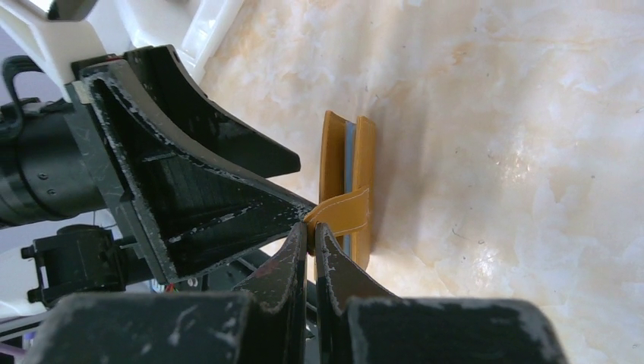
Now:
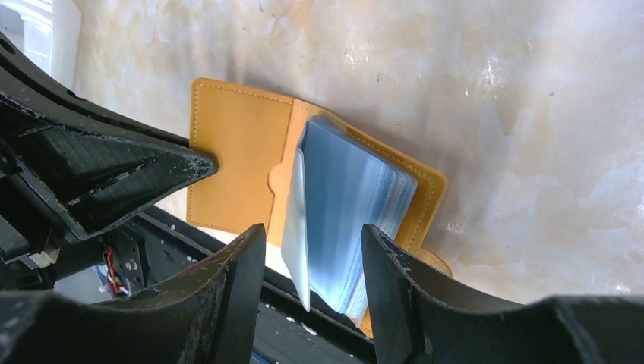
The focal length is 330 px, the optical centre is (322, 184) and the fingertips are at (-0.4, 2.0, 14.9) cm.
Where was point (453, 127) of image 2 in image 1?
[515, 192]
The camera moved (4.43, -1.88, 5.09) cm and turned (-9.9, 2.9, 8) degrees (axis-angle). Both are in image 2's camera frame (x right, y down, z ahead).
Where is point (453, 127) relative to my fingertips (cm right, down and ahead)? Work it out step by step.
In image 1: (515, 192)
Lens distortion: small
Corrected for the turn = (515, 192) rotated by (9.9, -2.9, -8) degrees = (492, 110)
Parallax in x = 492 - 453 = 39 px
Pixels from centre = 492 - 322 = 170 px
Depth = (focal length * move right - pixels from centre * move ahead) / parallax = (330 * 4.43 - 170 * 5.09) / 39 = (1461.9 - 865.3) / 39 = 596.6 / 39 = 15.3 cm
Right of the camera = (x - centre x) * depth / focal length = (453 - 322) * 15.3 / 330 = 6.1 cm
Down from the camera = (y - centre y) * depth / focal length = (127 - 184) * 15.3 / 330 = -2.6 cm
Offset = (right, down, depth) - fingertips = (6.1, -2.6, 15.3) - (-0.4, 2.0, 14.9) = (6.5, -4.6, 0.4) cm
Would closing now pinch that exact spot? no
